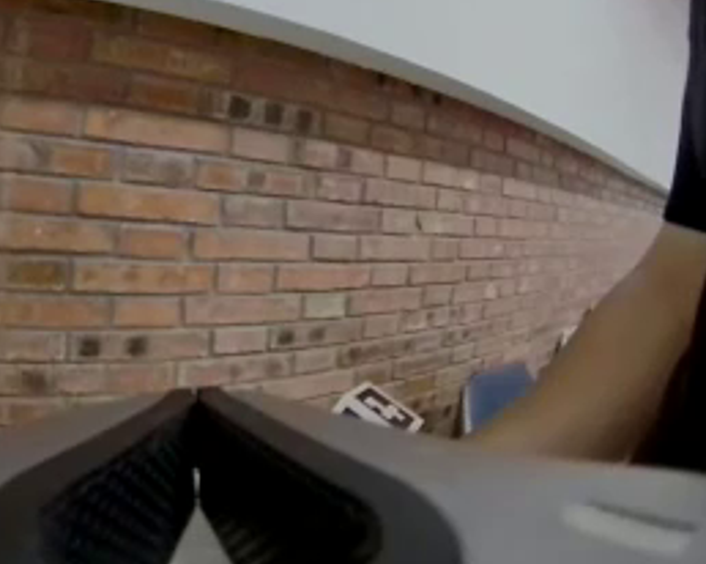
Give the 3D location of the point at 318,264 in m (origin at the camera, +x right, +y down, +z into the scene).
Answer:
(-0.064, -0.033, 0.815)

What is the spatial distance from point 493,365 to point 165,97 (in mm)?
1274

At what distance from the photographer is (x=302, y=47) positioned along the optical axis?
675 mm

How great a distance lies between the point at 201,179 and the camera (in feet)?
1.992

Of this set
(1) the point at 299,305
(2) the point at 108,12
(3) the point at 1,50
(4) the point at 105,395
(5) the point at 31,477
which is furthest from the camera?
(1) the point at 299,305

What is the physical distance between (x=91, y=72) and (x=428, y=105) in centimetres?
73.0

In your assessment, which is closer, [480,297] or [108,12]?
[108,12]

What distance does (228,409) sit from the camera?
0.102 m

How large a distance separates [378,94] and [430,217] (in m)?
0.322

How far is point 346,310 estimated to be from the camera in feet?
2.946

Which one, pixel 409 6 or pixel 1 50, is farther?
pixel 409 6

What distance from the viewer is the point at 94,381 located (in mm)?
574

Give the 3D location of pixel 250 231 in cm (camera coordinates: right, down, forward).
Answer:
(-17.1, -8.5, 69.4)

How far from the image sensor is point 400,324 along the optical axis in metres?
1.034

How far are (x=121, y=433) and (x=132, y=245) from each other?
1.836 ft

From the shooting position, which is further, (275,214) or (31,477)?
(275,214)

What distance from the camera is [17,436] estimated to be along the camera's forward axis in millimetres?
68

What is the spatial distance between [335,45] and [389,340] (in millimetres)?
664

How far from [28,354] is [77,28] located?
504mm

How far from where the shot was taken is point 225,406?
103 mm

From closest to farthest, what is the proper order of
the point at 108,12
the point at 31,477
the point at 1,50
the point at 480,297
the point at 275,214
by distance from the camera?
the point at 31,477 < the point at 1,50 < the point at 108,12 < the point at 275,214 < the point at 480,297

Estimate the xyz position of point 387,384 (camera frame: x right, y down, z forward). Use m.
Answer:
(0.087, 0.247, 1.062)

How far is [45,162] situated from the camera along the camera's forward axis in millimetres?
437
